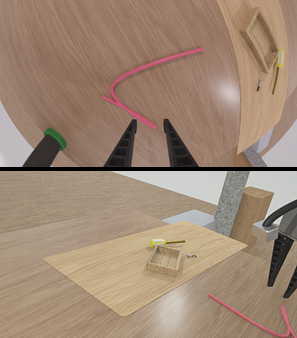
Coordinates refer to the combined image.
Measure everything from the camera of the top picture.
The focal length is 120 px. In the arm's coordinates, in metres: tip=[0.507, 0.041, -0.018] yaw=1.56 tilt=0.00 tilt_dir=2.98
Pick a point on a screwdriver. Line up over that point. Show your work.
Screwdriver: at (277, 65)
Spot straight below the gripper: (149, 101)
Gap right in the picture ≈ 0.347 m
Gap up in the picture ≈ 0.091 m
Picture right, in the arm's axes = (cos(yaw), sin(yaw)) = (cos(1.56), sin(1.56)) = (0.011, 1.000)
Picture up, in the arm's axes = (-sin(yaw), cos(yaw)) = (-1.000, 0.011)
Move = gap right · picture right + gap up · picture up = 0.347 · (0.011, 1.000) + 0.091 · (-1.000, 0.011) = (-0.087, 0.348) m
Goal = tip + move = (0.507, 0.041) + (-0.087, 0.348) = (0.420, 0.389) m
Distance to move = √((-0.087)² + 0.348²) = 0.359 m
Lined up to begin with (within 0.02 m)? 0.359 ≥ 0.02, so no
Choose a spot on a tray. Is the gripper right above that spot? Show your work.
Tray: at (260, 39)
Spot straight below the gripper: (149, 101)
Gap right in the picture ≈ 0.257 m
Gap up in the picture ≈ 0.143 m
Picture right, in the arm's axes = (cos(yaw), sin(yaw)) = (cos(1.56), sin(1.56)) = (0.011, 1.000)
Picture up, in the arm's axes = (-sin(yaw), cos(yaw)) = (-1.000, 0.011)
Move = gap right · picture right + gap up · picture up = 0.257 · (0.011, 1.000) + 0.143 · (-1.000, 0.011) = (-0.140, 0.259) m
Goal = tip + move = (0.507, 0.041) + (-0.140, 0.259) = (0.367, 0.300) m
Distance to move = √((-0.140)² + 0.259²) = 0.294 m
Lined up (within 0.02 m)? 0.294 ≥ 0.02, so no
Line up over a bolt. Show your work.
Bolt: at (259, 85)
Spot straight below the gripper: (149, 101)
Gap right in the picture ≈ 0.280 m
Gap up in the picture ≈ 0.030 m
Picture right, in the arm's axes = (cos(yaw), sin(yaw)) = (cos(1.56), sin(1.56)) = (0.011, 1.000)
Picture up, in the arm's axes = (-sin(yaw), cos(yaw)) = (-1.000, 0.011)
Move = gap right · picture right + gap up · picture up = 0.280 · (0.011, 1.000) + 0.030 · (-1.000, 0.011) = (-0.027, 0.280) m
Goal = tip + move = (0.507, 0.041) + (-0.027, 0.280) = (0.480, 0.321) m
Distance to move = √((-0.027)² + 0.280²) = 0.281 m
Lined up to begin with (within 0.02 m)? 0.281 ≥ 0.02, so no
